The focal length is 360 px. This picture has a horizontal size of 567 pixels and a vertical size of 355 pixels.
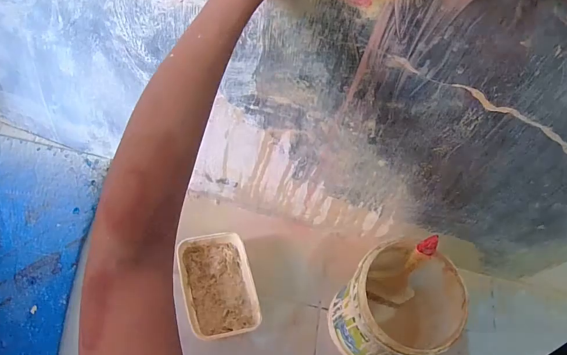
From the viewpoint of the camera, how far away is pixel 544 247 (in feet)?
1.873

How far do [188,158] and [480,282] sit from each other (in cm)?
68.9

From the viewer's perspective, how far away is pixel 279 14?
0.370 meters

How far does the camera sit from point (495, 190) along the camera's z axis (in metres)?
0.486

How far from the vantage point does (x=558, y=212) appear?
48.3 cm

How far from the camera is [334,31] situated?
36.9 centimetres

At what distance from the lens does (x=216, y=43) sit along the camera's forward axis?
25.2 centimetres

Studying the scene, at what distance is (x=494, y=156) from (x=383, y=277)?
0.277 m

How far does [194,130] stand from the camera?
10.17 inches

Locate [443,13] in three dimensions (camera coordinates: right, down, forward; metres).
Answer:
(0.151, -0.173, 0.312)

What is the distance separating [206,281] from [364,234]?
0.309 metres

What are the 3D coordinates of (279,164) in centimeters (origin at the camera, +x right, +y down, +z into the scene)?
(-0.7, -2.0, 57.5)

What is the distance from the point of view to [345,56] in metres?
0.390

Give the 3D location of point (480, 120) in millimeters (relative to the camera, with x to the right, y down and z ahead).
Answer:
(243, -77, 399)

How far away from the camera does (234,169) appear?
0.615 meters

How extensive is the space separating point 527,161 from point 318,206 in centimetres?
36.3

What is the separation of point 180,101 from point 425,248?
413 mm

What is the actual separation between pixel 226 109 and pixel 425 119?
0.904 feet
